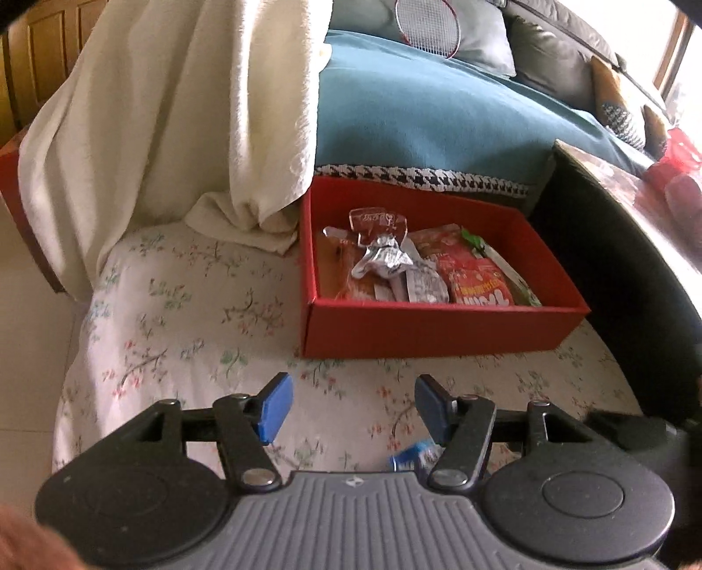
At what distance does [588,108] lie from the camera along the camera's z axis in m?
0.877

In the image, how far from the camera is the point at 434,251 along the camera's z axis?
14.25 inches

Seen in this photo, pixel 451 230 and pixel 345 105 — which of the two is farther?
pixel 451 230

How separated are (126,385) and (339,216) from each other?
10.80 inches

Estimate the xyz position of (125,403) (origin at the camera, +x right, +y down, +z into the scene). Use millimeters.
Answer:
(-173, 75, 195)

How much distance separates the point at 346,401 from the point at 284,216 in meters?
0.202

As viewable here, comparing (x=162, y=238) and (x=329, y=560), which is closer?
(x=329, y=560)

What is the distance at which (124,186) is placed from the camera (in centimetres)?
26.6

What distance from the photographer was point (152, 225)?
32.5 centimetres

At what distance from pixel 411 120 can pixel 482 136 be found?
10.0cm

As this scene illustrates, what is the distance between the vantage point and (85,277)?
0.320 meters

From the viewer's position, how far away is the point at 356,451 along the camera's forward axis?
21.8 cm

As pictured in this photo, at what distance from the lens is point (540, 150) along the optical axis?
367mm

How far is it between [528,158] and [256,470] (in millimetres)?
471

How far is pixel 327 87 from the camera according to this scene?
299 millimetres

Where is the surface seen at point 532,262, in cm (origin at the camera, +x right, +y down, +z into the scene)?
(22.5, -5.2, 36.5)

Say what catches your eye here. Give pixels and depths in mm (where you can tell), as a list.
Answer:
- cream blanket [175,110]: 224 mm
- red cardboard box [438,329]: 248 mm
- racket [425,26]
- red packet [478,280]: 318 mm
- teal-covered sofa [438,101]: 310 mm

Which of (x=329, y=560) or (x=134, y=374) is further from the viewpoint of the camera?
(x=134, y=374)
